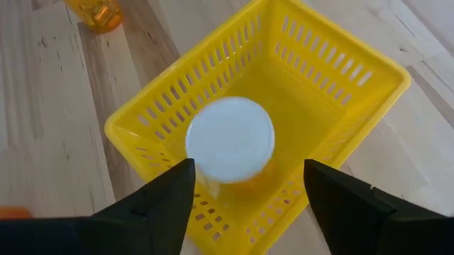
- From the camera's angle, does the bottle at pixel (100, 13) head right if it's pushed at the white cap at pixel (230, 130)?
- yes
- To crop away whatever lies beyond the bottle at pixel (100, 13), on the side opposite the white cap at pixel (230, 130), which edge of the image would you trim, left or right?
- left
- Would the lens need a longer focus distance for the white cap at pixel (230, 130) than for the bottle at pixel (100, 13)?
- no
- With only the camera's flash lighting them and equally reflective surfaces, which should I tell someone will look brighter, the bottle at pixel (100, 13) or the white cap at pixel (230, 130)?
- the white cap
